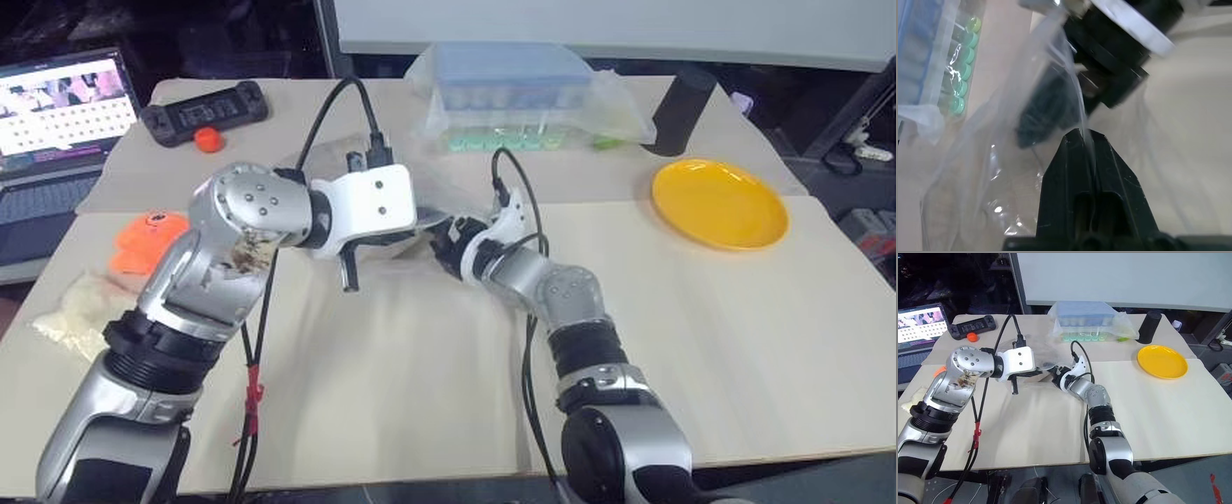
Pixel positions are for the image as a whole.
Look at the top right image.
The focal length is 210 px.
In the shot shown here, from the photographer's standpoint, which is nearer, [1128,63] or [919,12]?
[1128,63]

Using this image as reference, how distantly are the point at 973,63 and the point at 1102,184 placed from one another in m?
0.405

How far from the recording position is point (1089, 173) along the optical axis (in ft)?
0.222

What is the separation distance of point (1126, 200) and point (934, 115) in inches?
13.10

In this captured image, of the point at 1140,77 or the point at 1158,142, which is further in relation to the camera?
the point at 1158,142

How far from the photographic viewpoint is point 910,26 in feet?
1.060

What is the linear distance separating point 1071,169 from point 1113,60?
0.064m

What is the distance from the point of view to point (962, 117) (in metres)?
0.374

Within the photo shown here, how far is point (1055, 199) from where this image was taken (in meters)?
0.061

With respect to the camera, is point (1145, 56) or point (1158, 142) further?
point (1158, 142)

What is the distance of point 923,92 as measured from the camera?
1.071 ft

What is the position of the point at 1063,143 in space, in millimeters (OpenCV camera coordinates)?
(0, 7, 81)

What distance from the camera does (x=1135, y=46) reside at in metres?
0.098

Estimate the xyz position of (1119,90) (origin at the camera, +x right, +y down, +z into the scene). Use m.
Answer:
(0.030, -0.020, 0.114)

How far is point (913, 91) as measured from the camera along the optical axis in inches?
12.48

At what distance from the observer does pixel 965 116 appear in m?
0.374

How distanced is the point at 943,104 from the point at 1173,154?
350 millimetres

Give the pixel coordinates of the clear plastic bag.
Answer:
[1003,172]
